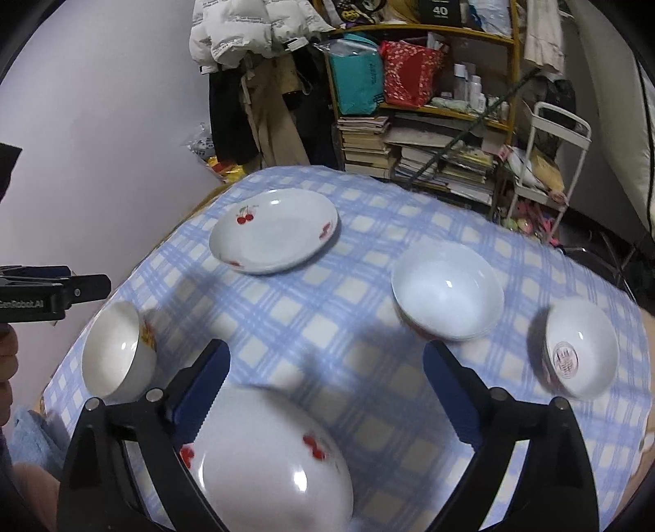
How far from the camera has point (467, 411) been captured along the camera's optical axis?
0.202ft

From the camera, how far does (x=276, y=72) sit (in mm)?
770

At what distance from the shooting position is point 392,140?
872mm

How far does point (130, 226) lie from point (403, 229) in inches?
46.08

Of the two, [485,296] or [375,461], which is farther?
[485,296]

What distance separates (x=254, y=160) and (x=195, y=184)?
349mm

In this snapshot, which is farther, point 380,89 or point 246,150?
point 246,150

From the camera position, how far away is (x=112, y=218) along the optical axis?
80.6 cm

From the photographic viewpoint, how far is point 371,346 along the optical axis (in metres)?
0.24

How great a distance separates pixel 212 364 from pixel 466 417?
0.300ft

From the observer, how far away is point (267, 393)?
20.1cm

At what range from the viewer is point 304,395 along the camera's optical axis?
0.22 m

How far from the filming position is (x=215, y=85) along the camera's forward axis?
729 mm

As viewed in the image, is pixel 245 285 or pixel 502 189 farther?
pixel 502 189

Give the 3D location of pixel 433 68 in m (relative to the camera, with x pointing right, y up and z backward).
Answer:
(0.363, 0.692, -0.596)

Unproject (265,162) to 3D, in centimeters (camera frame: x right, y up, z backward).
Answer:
(-28.4, 50.1, -106.3)

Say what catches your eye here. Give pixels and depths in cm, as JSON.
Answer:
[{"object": "tablecloth", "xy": [369, 295], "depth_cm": 26.9}, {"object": "white plate", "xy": [273, 231], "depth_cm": 37.1}]

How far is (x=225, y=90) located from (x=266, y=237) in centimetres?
82.4
